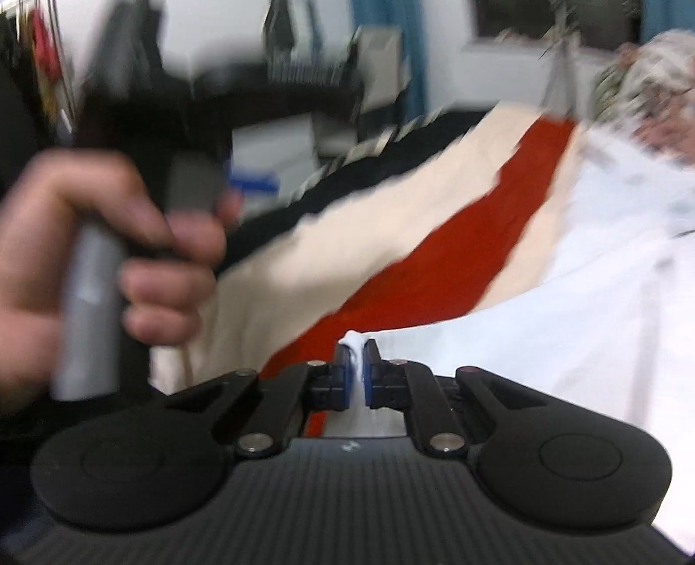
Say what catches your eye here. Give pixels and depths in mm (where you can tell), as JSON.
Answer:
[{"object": "striped blanket", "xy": [329, 262], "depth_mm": 314}, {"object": "pale blue shirt", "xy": [580, 306]}]

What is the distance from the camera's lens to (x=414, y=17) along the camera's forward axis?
140.4cm

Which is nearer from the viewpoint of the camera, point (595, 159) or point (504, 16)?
point (595, 159)

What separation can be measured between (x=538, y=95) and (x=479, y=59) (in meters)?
0.397

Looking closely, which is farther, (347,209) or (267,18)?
(267,18)

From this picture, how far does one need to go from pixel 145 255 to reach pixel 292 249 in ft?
0.741

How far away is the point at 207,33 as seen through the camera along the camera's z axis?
1.102 m

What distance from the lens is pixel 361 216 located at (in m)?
0.363

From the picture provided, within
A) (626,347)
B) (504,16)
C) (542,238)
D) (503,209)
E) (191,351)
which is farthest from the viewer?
(504,16)

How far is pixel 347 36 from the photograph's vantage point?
1.632m

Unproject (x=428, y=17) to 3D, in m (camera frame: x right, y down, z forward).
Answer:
(0.472, -1.554, 1.409)

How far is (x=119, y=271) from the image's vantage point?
0.328 ft

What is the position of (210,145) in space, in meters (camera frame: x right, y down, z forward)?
(-0.069, -0.068, 0.143)

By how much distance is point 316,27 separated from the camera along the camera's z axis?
1.458 m

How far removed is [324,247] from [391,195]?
122mm

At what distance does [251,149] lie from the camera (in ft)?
3.632

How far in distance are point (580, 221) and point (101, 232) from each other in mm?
404

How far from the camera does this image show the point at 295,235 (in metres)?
0.348
